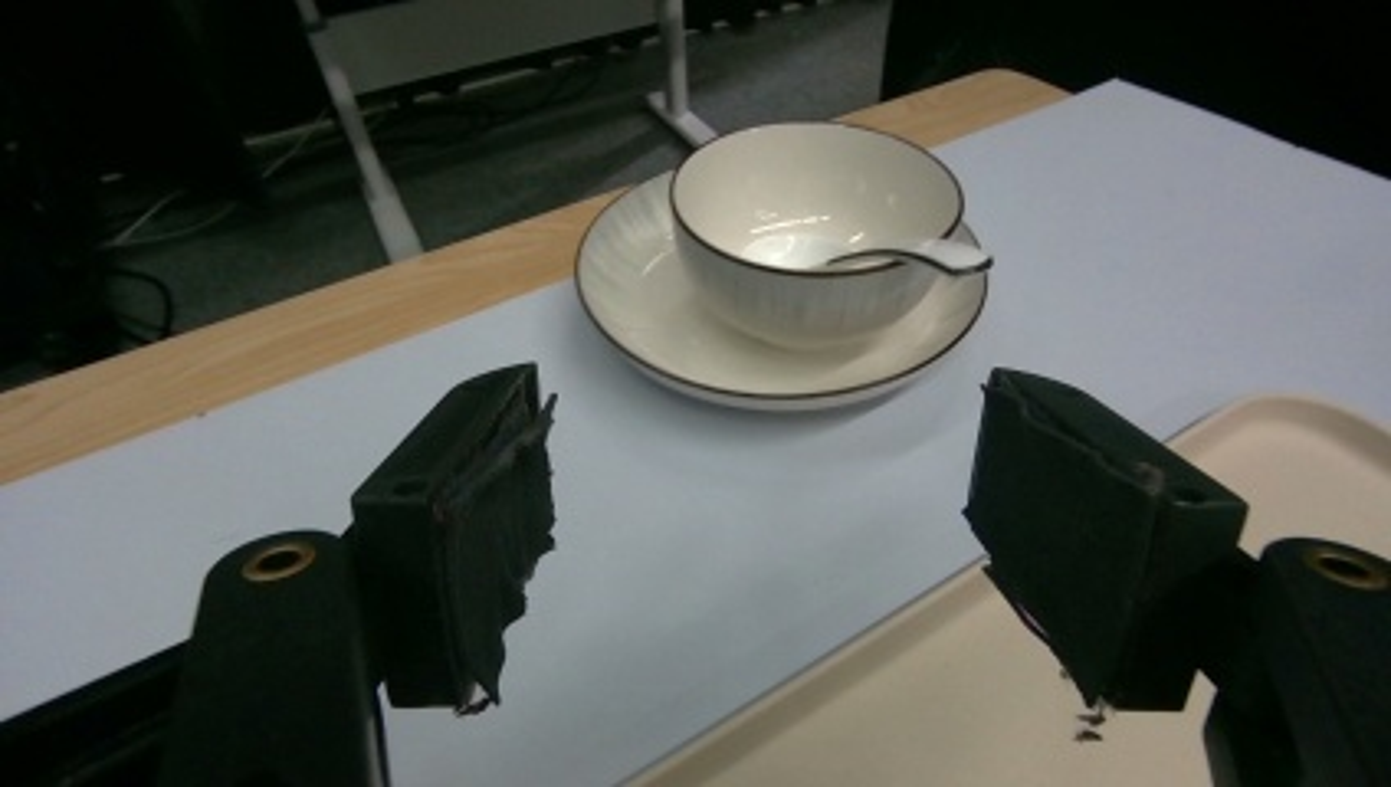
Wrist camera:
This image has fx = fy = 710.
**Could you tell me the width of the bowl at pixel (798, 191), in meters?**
Around 0.109 meters

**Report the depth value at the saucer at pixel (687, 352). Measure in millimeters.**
Around 312 millimeters

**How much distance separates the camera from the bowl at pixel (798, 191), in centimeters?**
Around 32.7 centimeters

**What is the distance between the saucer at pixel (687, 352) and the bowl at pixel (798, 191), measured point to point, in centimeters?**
Around 9.2 centimeters

